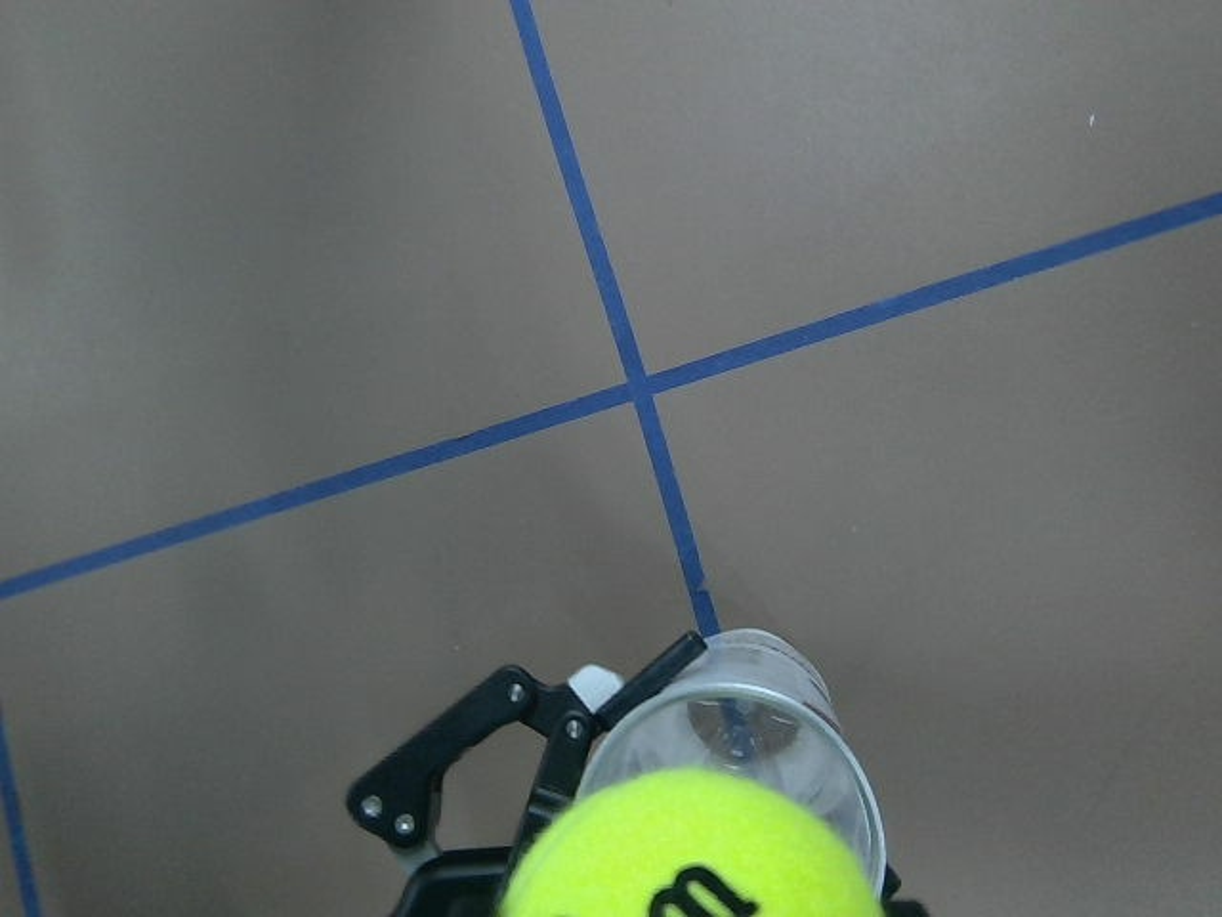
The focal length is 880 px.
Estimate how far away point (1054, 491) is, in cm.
40.8
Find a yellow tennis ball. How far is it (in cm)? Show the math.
Pixel: (684, 841)
Edge pixels: (537, 842), (841, 842)
Size in the image = 841 - 537 = 304 px
Actual size ≈ 5.6 cm
Depth = focal length × actual size / size in the image = 880 × 5.6 / 304 = 16.2 cm
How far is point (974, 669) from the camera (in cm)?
41.0
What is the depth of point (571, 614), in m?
0.443
